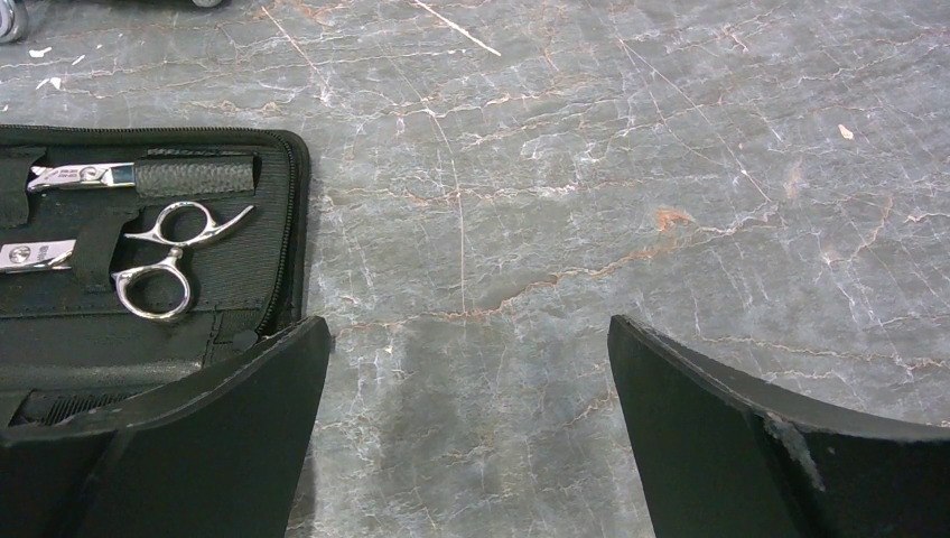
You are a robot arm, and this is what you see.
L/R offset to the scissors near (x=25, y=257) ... left by 191 mm
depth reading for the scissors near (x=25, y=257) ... 206 mm
